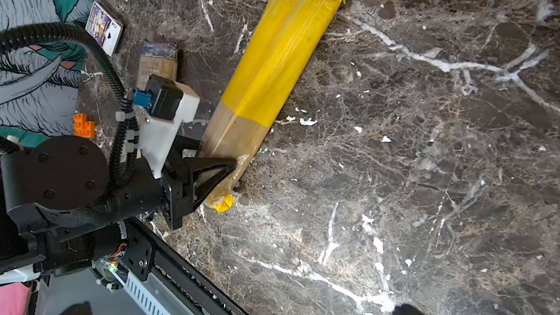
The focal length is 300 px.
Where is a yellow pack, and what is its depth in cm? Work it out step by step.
Position in the image: (280, 60)
Edge pixels: (231, 77), (283, 106)
Size in the image = sqrt((283 - 231)**2 + (106 - 77)**2) = 60 px
Real size ~ 7.1 cm
Depth = focal length * real size / size in the image = 300 * 7.1 / 60 = 35.5 cm
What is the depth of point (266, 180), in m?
0.38
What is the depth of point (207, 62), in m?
0.44
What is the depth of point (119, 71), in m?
0.57
